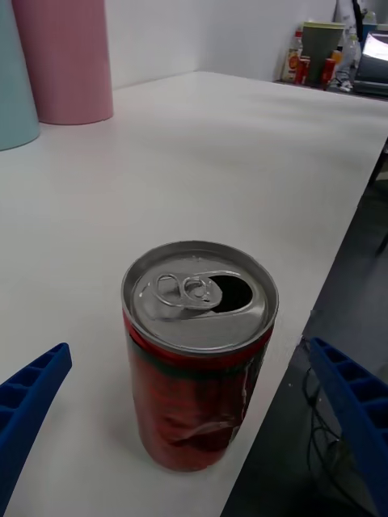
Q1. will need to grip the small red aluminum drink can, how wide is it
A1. 4.7 centimeters

